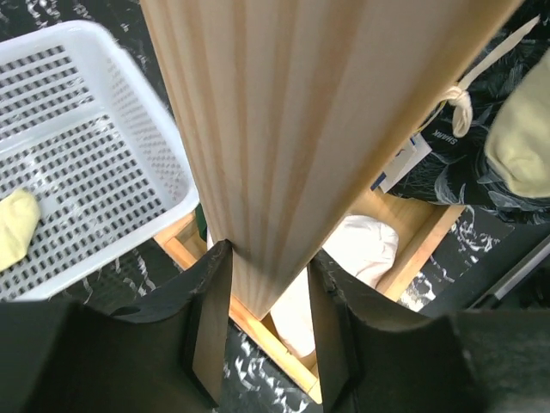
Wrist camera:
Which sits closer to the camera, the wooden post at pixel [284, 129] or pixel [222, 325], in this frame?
the wooden post at pixel [284, 129]
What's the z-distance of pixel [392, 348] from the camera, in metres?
about 0.047 metres
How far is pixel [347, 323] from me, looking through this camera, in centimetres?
about 6.9 centimetres
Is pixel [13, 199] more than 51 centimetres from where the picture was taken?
no
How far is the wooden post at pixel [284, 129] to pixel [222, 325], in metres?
about 0.076 metres
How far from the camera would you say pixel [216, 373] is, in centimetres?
about 10.8 centimetres
